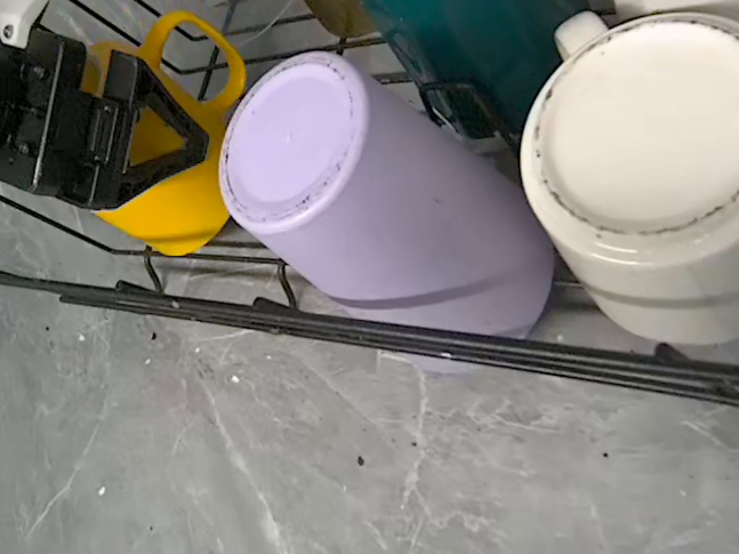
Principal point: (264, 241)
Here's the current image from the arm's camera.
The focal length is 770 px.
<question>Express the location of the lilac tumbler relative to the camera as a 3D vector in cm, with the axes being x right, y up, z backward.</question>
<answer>(3.0, -0.1, -25.4)</answer>
